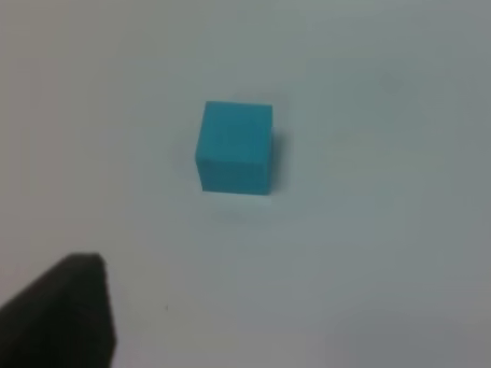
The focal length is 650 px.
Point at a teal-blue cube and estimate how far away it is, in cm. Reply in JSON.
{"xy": [235, 141], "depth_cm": 37.6}
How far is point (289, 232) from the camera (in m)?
0.38
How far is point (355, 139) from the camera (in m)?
0.42
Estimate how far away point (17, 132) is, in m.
0.41
